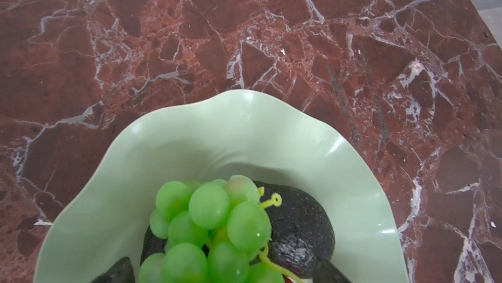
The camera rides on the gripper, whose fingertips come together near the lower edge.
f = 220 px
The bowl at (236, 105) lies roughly 0.095 meters from the fingertips.
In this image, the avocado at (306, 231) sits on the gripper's right.
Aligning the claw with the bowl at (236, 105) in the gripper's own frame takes 0.011 meters to the right and 0.045 meters up.
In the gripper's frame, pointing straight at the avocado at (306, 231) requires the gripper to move down.
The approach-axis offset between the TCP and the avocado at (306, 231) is 0.044 meters.
